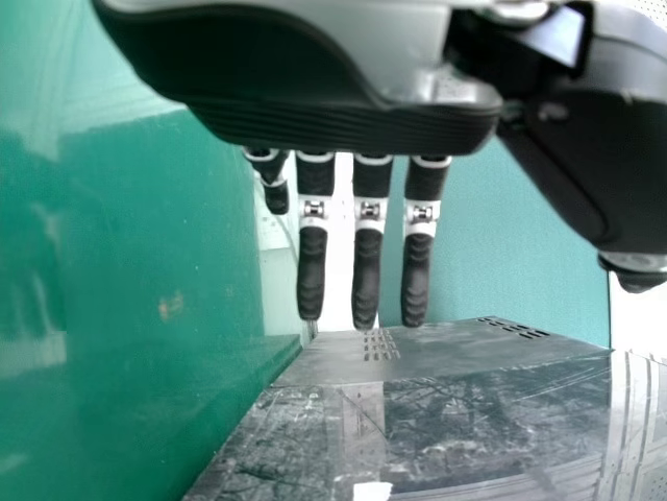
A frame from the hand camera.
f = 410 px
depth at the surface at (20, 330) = 8.9cm
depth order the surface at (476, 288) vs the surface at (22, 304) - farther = The surface at (476, 288)
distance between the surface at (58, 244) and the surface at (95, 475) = 7.7cm
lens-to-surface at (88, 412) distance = 11.1cm
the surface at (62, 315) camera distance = 10.8cm
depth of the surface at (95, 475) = 10.5cm
